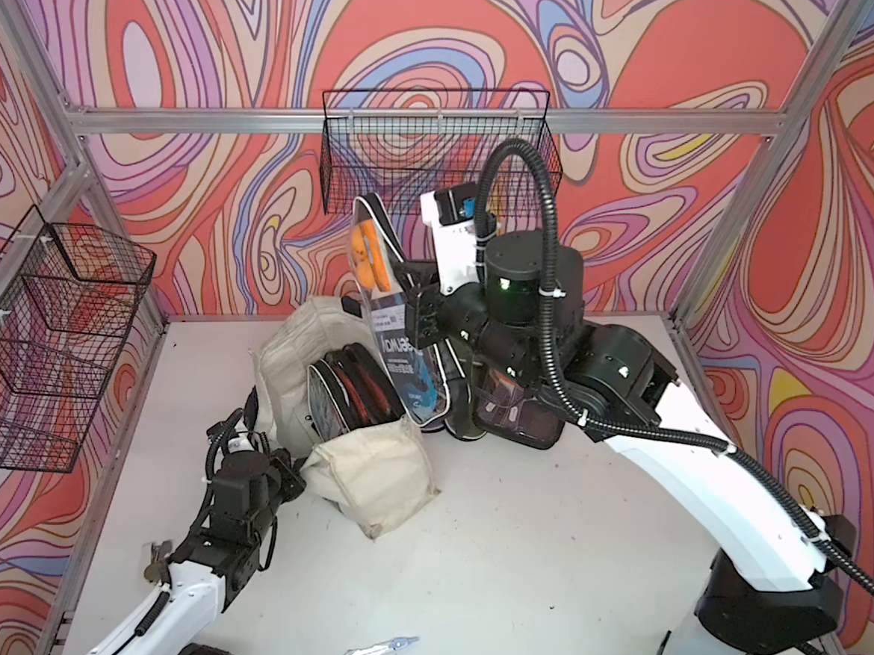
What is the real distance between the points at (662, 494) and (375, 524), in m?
0.530
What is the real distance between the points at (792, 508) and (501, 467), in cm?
59.7
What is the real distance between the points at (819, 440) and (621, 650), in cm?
44.9
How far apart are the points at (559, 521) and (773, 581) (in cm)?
51.1
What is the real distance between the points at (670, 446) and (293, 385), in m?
0.732
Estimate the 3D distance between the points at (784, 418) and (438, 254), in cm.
80.1
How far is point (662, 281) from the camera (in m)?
1.210
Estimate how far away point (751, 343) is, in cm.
102.3
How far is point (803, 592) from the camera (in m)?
0.410
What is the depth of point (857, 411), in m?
0.787
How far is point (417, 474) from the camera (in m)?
0.844
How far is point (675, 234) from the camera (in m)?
1.111
